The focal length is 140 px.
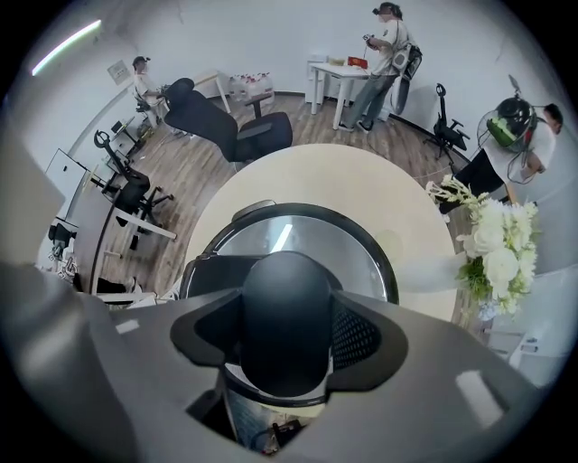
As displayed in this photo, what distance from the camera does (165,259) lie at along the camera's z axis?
3.982 ft

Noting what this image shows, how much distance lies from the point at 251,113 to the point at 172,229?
221.8cm

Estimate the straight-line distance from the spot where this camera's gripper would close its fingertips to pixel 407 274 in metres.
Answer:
0.45

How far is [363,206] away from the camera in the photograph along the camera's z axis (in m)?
0.42

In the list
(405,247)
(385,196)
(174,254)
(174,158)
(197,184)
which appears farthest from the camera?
(174,158)

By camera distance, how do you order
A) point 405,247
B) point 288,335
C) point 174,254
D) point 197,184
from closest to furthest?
point 288,335
point 405,247
point 174,254
point 197,184

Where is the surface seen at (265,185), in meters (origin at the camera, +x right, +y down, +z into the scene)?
(-0.082, -0.145, 0.471)

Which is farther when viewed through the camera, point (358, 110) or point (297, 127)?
point (297, 127)

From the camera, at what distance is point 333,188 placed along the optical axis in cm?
44.9

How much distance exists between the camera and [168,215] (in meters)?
1.39

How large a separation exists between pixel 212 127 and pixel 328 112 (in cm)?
190.7

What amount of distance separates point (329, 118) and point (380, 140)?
2.773 feet

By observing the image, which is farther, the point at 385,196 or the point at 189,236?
the point at 189,236

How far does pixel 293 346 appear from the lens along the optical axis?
0.08 m

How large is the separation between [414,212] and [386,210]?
0.13 meters

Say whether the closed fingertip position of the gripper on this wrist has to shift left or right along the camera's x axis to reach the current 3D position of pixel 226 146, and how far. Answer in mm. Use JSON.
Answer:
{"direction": "left", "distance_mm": 480}

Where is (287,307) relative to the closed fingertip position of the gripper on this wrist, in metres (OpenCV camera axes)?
(0.007, 0.002, -0.021)

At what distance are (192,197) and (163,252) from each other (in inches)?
29.29

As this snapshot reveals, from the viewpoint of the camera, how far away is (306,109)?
1.84 m

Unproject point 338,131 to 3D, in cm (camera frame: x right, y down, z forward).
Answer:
(69.8, -132.8, 161.8)

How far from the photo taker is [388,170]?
466 millimetres

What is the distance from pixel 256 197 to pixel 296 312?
16.55 inches

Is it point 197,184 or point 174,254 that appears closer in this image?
point 174,254

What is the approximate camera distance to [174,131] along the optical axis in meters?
1.93

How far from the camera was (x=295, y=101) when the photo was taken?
6.427 feet

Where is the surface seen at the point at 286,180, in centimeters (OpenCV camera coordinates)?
(-0.5, -16.5, 47.3)

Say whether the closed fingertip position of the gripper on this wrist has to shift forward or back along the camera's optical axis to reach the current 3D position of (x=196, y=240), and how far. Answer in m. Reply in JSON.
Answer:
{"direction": "forward", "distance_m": 0.313}
